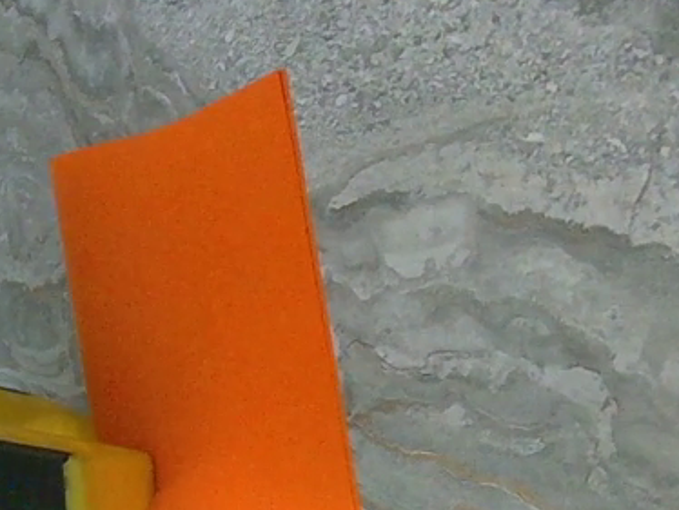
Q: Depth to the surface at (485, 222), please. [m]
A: Approx. 0.14 meters.
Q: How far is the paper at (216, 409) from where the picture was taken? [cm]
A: Approx. 20 centimeters.
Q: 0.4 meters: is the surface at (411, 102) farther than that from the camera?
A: No.
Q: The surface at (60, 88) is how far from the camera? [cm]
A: Approx. 24 centimeters.
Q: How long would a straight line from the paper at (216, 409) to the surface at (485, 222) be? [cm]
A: Approx. 10 centimeters.
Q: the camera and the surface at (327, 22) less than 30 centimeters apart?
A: Yes.
